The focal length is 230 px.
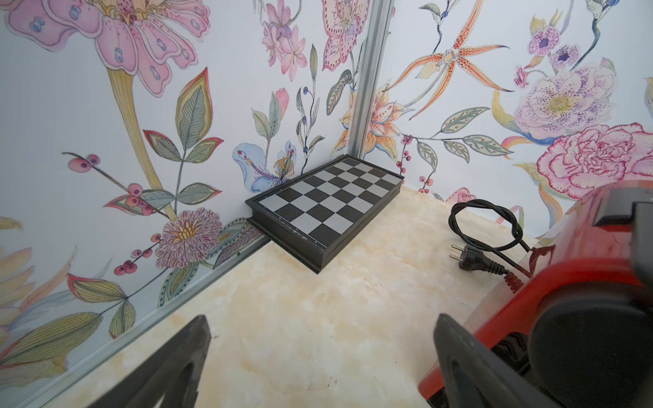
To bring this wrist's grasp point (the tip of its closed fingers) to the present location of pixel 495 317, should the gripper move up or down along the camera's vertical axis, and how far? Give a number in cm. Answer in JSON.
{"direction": "down", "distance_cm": 2.3}

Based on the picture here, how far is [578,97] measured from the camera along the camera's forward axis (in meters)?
0.382

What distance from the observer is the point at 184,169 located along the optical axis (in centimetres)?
27.6

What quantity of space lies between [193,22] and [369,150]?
479 mm

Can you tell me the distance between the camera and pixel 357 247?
0.374 metres

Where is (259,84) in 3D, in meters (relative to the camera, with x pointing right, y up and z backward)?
(-0.090, 0.150, -0.322)

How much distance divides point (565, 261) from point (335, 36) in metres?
0.441

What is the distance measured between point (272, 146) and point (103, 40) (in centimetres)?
22.4

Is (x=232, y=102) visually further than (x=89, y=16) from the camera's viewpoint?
Yes

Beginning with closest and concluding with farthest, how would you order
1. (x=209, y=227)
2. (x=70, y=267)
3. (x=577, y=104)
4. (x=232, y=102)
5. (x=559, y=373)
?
(x=559, y=373) → (x=70, y=267) → (x=232, y=102) → (x=209, y=227) → (x=577, y=104)

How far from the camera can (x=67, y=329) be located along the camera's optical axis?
0.753 ft

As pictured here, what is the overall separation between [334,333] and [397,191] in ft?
1.112

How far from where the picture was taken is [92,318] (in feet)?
0.806

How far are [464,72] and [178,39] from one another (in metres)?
0.491

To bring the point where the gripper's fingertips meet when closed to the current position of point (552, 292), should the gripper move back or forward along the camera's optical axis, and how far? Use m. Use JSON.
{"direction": "forward", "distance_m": 0.028}

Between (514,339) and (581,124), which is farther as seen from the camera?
(581,124)

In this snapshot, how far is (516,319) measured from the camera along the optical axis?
0.458 feet

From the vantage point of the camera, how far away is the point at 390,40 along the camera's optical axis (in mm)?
511

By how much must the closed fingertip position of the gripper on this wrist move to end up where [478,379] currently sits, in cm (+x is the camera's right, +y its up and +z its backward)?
(4.9, -0.3, 2.4)

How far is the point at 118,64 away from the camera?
0.641 feet

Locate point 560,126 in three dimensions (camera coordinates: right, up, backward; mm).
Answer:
(422, 119, -406)

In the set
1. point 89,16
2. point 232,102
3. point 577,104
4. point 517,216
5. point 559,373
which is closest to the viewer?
point 559,373

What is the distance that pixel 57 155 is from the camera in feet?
0.604

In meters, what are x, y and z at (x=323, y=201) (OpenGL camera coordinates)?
(0.001, -0.005, -0.405)

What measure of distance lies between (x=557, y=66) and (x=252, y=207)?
554mm

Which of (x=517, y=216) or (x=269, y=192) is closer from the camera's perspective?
(x=269, y=192)

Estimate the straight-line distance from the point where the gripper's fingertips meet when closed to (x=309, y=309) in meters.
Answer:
0.196
